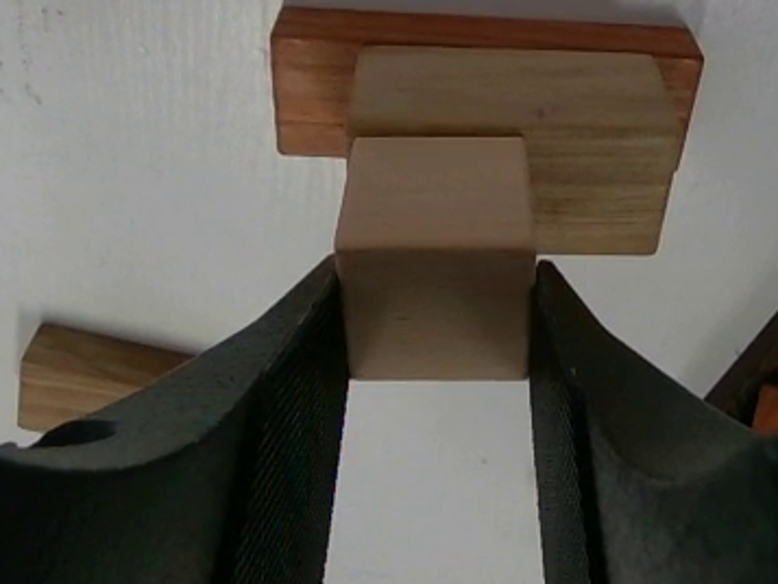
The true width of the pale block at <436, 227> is 3 centimeters.
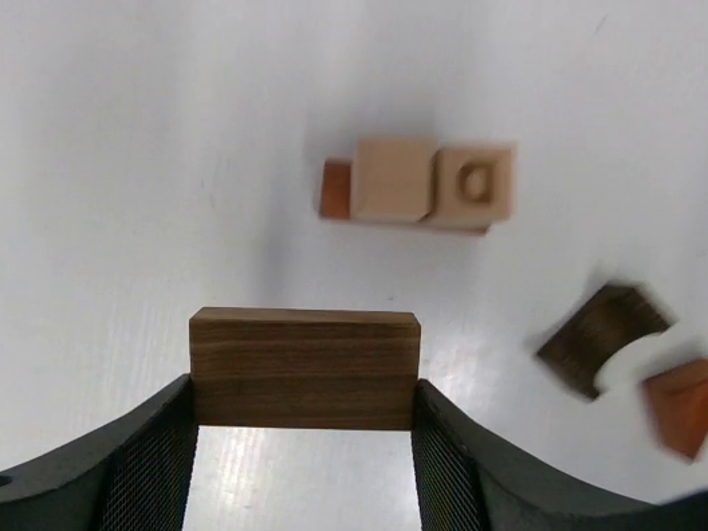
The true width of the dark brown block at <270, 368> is 3 centimeters.
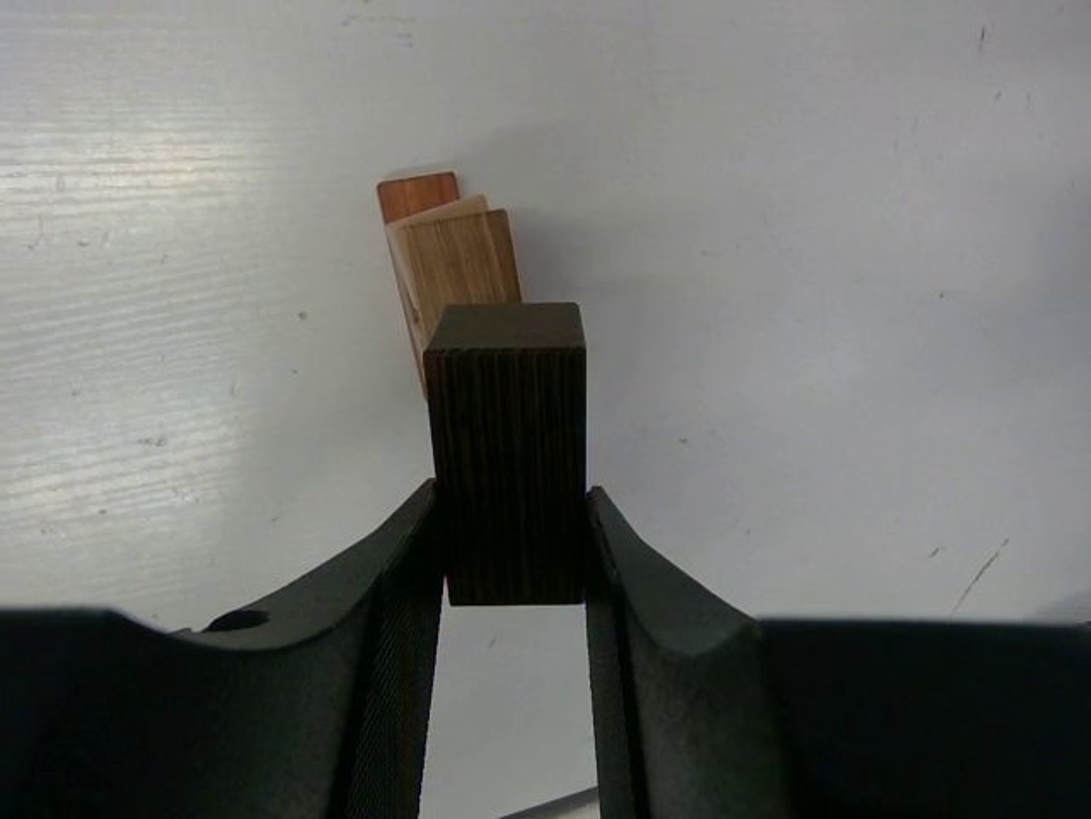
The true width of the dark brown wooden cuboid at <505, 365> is 3 centimeters.
